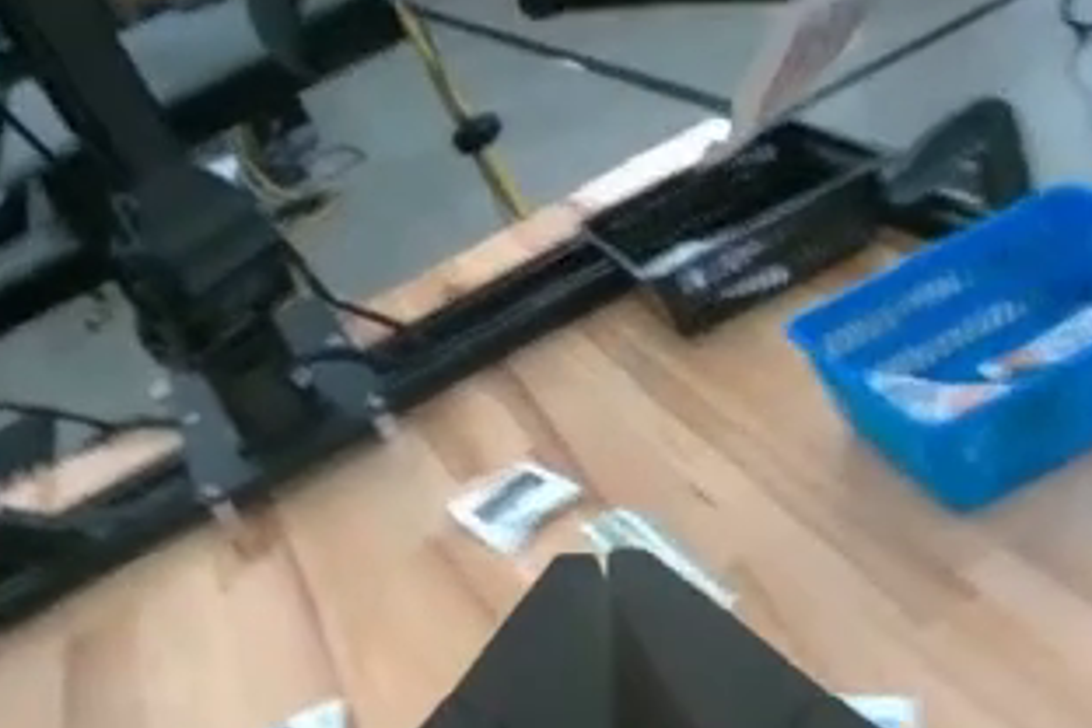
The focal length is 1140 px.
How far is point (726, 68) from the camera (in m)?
3.461
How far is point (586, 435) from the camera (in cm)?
59.7
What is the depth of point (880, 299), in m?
0.511
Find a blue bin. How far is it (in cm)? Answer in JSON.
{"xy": [1072, 253], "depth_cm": 51.5}
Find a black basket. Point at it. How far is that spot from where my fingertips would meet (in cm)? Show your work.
Where the fingertips would meet: at (607, 599), depth ≈ 10.9 cm
Black basket: at (806, 225), depth ≈ 61.9 cm
Ahead = object depth - fingertip depth = 61.9 - 10.9 = 51.0 cm
Right of the fingertips ≈ 15.9 cm
Down from the fingertips ≈ -11.7 cm
Distance = √(ahead² + right² + down²) = √(51.0² + 15.9² + (-11.7)²) = 54.7 cm
